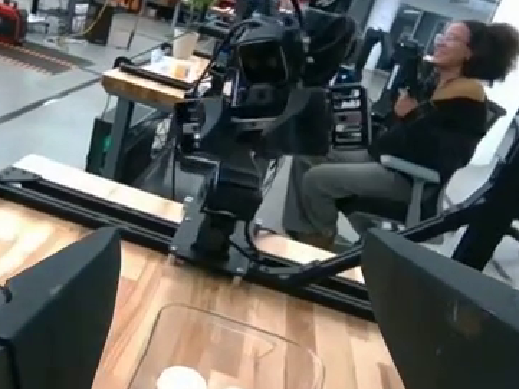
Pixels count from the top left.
Prompt: I need to line up with the white cap at x=181, y=386. How far sideways?
A: left: 0.035 metres B: right: 0.035 metres
Response: A

Prompt: How much further along its pointing direction must the tool tip go to reach the level of the white cap at x=181, y=386?
A: 0.464 metres B: 0.235 metres C: 0.060 metres D: 0.119 metres
Response: B

Prompt: in my own camera frame should I move up or down so I'm pointing straight at the white cap at x=181, y=386
A: down B: up
Response: A

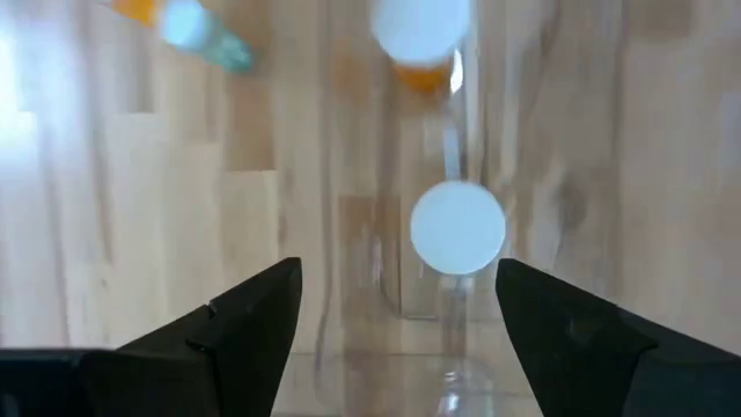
Prompt: I need to line up with the white cap at x=459, y=224. How far sideways?
A: left: 0.029 metres B: right: 0.029 metres
Response: B

Prompt: How much further along its pointing direction must the tool tip go to reach the level of the white cap at x=459, y=224?
A: 0.359 metres B: 0.114 metres C: 0.064 metres D: 0.202 metres
Response: C

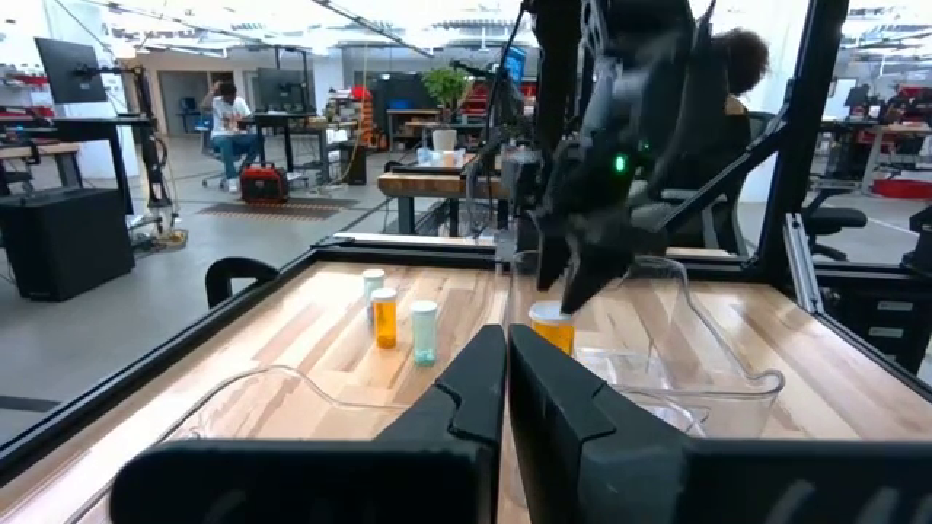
Prompt: I need to line up with the white cap at x=383, y=293. How far sideways?
A: right: 0.103 metres B: left: 0.103 metres
Response: B

Prompt: How much further along its pointing direction must the tool tip go to reach the level of the white cap at x=383, y=293?
A: 0.368 metres B: 0.600 metres
Response: A

